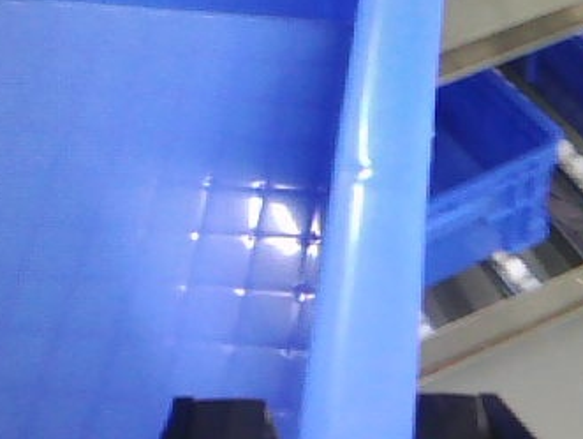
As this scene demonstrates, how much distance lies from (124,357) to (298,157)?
0.313ft

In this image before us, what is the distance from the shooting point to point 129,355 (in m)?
0.294

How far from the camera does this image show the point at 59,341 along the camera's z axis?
302 mm

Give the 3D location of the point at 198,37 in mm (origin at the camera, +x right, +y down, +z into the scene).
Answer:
(-37, -73, 355)

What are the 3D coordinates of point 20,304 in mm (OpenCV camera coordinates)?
(-95, 30, 313)

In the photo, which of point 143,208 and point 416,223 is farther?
point 143,208

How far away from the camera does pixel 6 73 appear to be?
0.356m

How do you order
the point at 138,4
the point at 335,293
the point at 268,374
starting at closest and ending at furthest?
1. the point at 335,293
2. the point at 268,374
3. the point at 138,4

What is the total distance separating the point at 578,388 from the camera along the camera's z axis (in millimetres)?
1266

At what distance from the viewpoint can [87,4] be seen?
37.2cm

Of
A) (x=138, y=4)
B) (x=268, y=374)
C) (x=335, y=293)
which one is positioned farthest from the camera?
(x=138, y=4)

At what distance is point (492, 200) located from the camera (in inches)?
36.06

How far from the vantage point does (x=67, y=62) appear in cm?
35.5

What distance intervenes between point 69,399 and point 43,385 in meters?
0.010

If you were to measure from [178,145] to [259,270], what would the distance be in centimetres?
6.3

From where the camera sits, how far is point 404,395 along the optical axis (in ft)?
0.358

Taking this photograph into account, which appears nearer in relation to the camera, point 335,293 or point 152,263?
point 335,293

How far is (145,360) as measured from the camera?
29.1 centimetres

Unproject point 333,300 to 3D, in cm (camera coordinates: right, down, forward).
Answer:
(0.6, 1.1, 12.2)

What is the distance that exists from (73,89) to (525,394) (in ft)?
3.530

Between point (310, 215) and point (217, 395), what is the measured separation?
7.4 cm

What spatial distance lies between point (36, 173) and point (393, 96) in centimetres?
22.2
